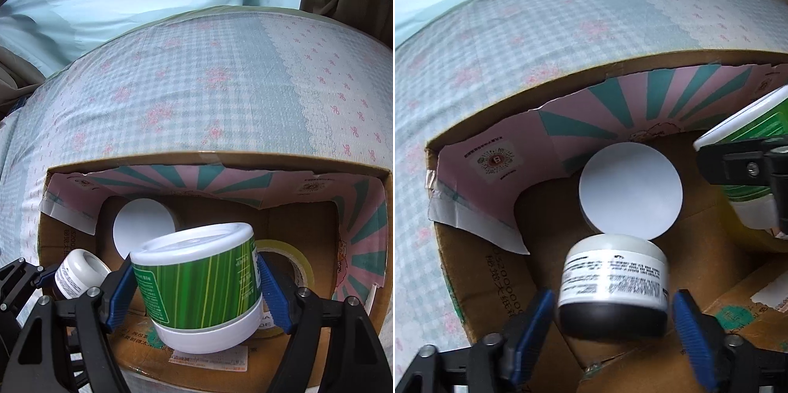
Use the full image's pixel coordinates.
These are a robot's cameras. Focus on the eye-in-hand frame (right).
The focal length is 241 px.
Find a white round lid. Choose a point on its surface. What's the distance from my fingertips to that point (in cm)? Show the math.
Where the fingertips would meet: pixel (614, 294), depth ≈ 13.1 cm
White round lid: pixel (629, 195), depth ≈ 15.0 cm
Ahead = object depth - fingertip depth = 15.0 - 13.1 = 1.9 cm
Right of the fingertips ≈ 0.9 cm
Down from the fingertips ≈ -5.8 cm
Distance = sqrt(ahead^2 + right^2 + down^2) = sqrt(1.9^2 + 0.9^2 + (-5.8)^2) = 6.2 cm
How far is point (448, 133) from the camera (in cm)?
9.6
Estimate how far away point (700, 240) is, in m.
0.192
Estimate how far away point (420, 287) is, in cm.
17.6
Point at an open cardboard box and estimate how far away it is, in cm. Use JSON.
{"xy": [482, 274], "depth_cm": 11.0}
